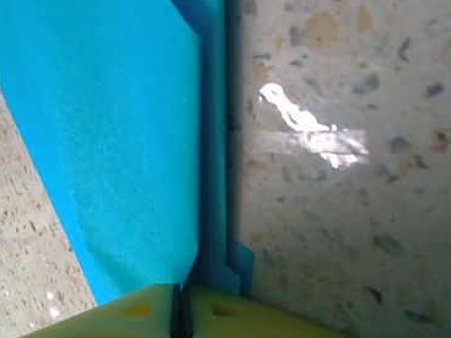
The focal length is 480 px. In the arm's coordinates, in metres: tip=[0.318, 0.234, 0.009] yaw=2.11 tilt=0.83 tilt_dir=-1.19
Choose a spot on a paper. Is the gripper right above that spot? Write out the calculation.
Paper: at (112, 75)
Where the gripper would land: (197, 298)
Gap right in the picture ≈ -0.013 m
Gap up in the picture ≈ 0.044 m
Picture right, in the arm's axes = (cos(yaw), sin(yaw)) = (cos(2.11), sin(2.11)) = (-0.513, 0.858)
Picture up, in the arm's axes = (-sin(yaw), cos(yaw)) = (-0.858, -0.513)
Move = gap right · picture right + gap up · picture up = -0.013 · (-0.513, 0.858) + 0.044 · (-0.858, -0.513) = (-0.031, -0.034) m
Target = tip + move = (0.318, 0.234) + (-0.031, -0.034) = (0.287, 0.200) m
Length of the move = √((-0.031)² + (-0.034)²) = 0.046 m
Lined up (within 0.02 m)? 0.046 ≥ 0.02, so no
